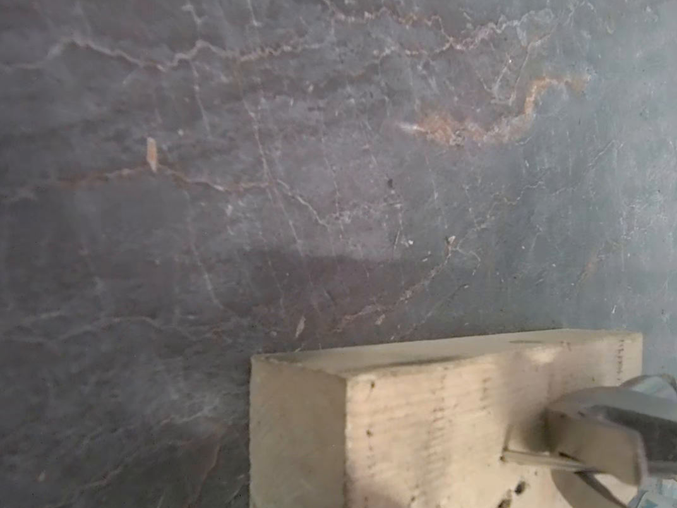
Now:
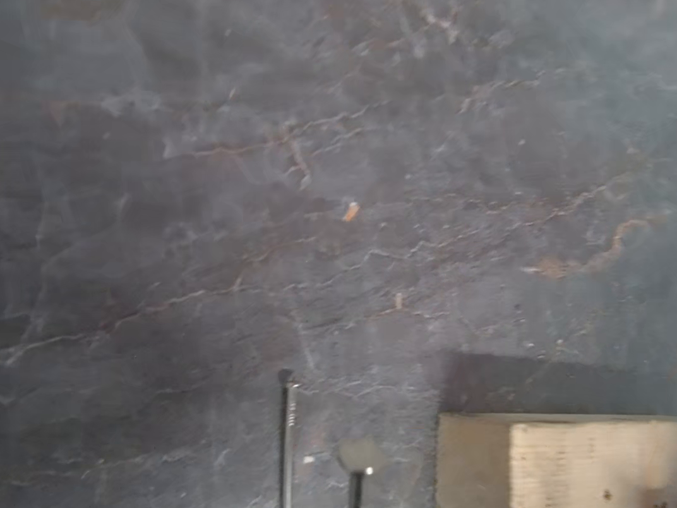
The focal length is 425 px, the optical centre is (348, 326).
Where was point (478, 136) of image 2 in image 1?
out of view
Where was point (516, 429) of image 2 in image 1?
[357, 386]
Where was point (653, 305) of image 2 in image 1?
[565, 195]
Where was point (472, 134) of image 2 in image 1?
out of view
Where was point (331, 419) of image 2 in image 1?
out of view
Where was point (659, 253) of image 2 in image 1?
[575, 129]
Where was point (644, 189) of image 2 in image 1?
[564, 39]
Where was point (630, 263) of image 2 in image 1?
[543, 137]
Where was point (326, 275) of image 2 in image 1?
out of view
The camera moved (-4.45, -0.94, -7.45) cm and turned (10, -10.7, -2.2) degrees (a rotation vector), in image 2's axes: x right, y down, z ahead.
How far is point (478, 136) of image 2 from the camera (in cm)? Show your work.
Same point in image 1: out of view, so can't triangulate
Estimated depth ≈ 21.1 cm
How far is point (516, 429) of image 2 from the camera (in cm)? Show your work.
Same point in image 1: (357, 386)
Lens distortion: small
Corrected for the turn = (357, 386) rotated by (-10, 10.7, 2.2) degrees = (436, 469)
Parallax in x = 436 - 516 = -80 px
Pixels from centre = 436 - 348 = 88 px
Depth = (focal length × move right - pixels from centre × move ahead) / parallax = (425 × (-4.45) - 88 × (-7.45)) / (-80) = (-1891.25 - (-655.6)) / (-80) = -1235.65 / (-80) = 15.4 cm
